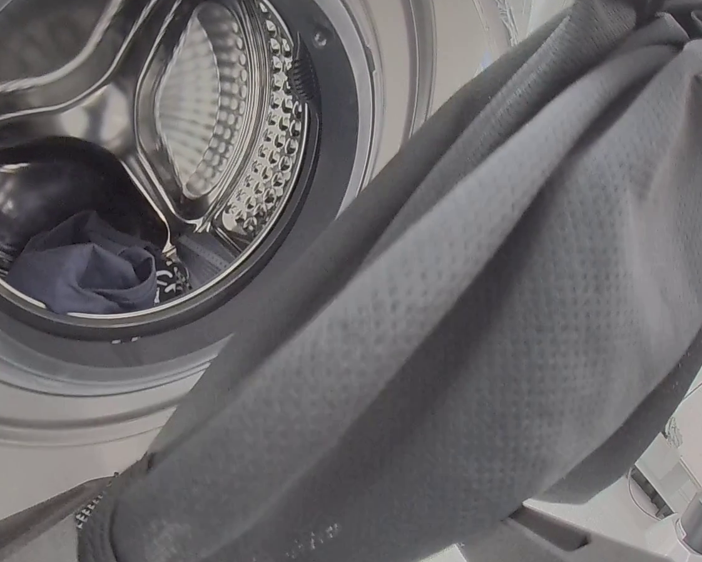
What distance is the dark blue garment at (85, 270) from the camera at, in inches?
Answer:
9.1
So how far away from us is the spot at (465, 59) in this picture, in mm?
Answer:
282
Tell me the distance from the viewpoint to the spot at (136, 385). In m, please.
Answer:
0.218
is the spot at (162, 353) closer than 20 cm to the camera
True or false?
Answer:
false
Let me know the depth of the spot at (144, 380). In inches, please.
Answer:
8.7
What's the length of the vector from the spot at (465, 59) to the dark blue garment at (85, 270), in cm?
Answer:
40.7
